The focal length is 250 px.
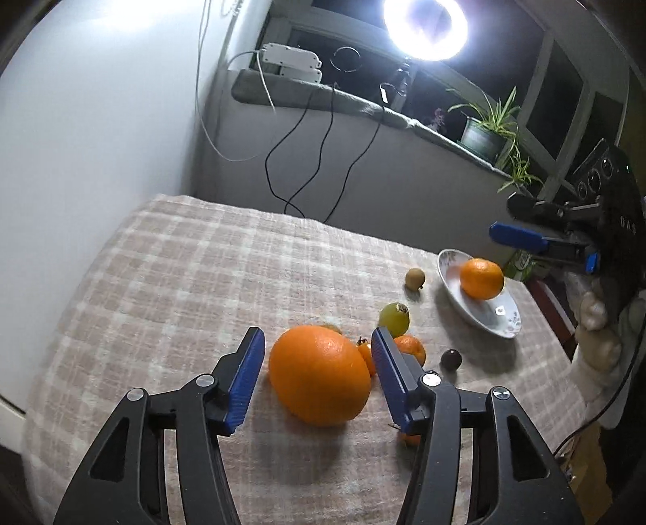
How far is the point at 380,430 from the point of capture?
0.529 feet

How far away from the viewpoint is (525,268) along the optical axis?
2.475 feet

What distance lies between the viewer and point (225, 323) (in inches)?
7.79

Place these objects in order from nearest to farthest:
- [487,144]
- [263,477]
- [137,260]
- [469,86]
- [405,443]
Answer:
[263,477], [405,443], [137,260], [487,144], [469,86]

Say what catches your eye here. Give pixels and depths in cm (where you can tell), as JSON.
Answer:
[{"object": "white plate", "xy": [494, 318], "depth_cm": 31.0}, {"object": "green fruit", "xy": [393, 315], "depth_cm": 23.2}, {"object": "ring light", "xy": [425, 24]}, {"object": "big orange", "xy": [318, 373], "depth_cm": 13.3}, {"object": "kiwi", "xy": [414, 278], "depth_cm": 29.9}, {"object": "dark fruit", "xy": [450, 359], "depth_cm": 22.4}]

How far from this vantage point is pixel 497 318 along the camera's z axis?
12.25 inches

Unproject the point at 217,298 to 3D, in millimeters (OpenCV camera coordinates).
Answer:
(-92, 28, 214)

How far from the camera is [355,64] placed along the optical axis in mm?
977

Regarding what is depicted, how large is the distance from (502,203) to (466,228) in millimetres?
167

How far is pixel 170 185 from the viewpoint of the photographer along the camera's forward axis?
1.306ft

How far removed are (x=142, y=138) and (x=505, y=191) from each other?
95.0 centimetres

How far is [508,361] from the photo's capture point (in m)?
0.261

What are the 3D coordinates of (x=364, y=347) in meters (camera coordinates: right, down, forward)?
(0.039, 0.068, 0.201)

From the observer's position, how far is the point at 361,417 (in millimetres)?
168

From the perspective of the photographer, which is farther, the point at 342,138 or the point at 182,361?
the point at 342,138

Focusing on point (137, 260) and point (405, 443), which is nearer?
point (405, 443)

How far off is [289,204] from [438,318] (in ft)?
1.504

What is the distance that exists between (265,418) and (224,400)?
0.102 metres
